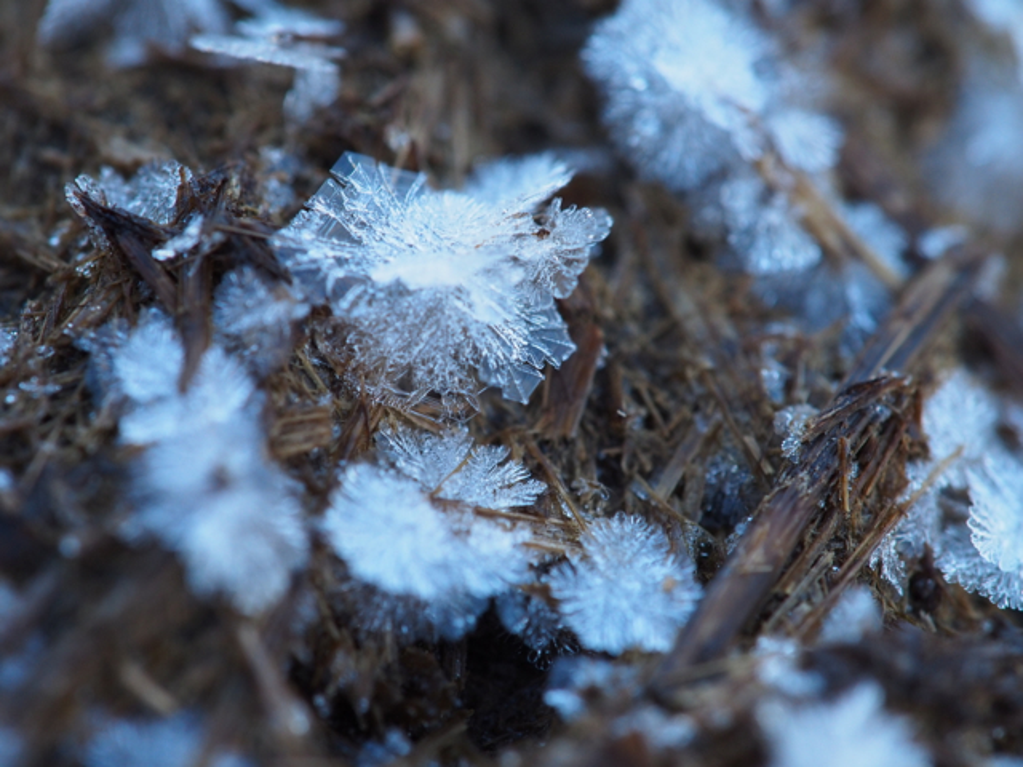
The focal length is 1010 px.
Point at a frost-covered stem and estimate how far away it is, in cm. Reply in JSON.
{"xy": [814, 470], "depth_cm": 3.1}
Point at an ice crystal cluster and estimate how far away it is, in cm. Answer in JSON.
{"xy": [489, 556], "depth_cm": 2.9}
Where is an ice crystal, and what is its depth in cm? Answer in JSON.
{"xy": [443, 272], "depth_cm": 3.0}
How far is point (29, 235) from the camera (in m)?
0.034
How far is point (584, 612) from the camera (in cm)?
2.9
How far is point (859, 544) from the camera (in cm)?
3.1
